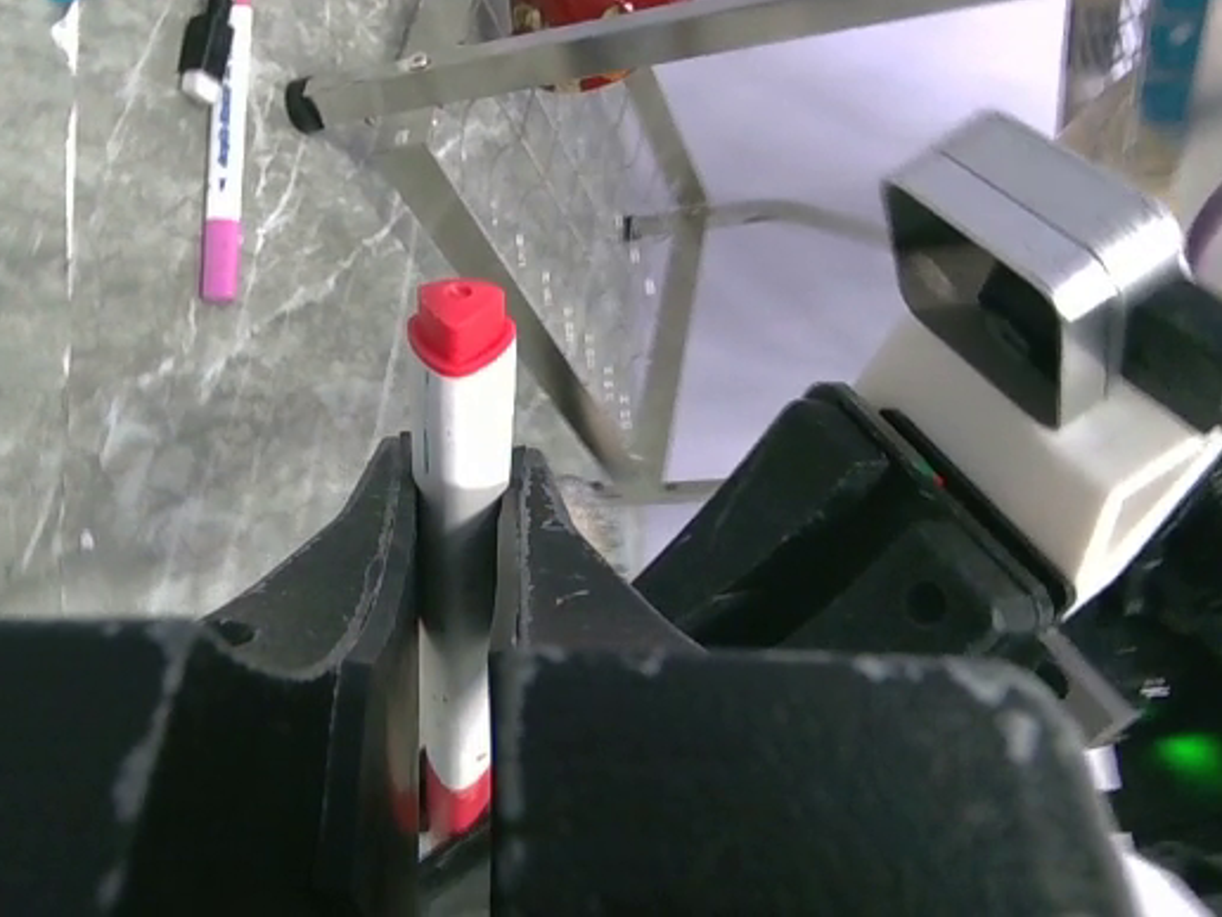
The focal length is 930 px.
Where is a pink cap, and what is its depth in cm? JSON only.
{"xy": [223, 235], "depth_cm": 34.2}
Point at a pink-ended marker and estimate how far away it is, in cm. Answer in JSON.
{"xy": [228, 112], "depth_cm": 35.0}
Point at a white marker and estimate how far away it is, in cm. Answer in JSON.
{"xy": [460, 330], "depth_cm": 10.6}
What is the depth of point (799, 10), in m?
0.326
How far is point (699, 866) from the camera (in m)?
0.029
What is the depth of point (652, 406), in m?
0.706
